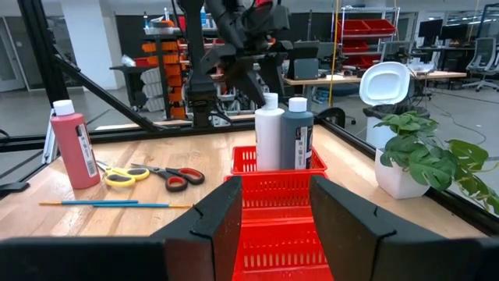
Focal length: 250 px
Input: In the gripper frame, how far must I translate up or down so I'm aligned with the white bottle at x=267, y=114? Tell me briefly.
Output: Go 4.0 cm down.
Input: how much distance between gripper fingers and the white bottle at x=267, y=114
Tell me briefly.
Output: Distance is 28.3 cm.
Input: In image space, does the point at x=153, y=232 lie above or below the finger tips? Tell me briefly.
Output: In the 2D image, the point at x=153, y=232 is below the finger tips.
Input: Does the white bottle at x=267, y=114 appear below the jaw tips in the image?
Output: No.
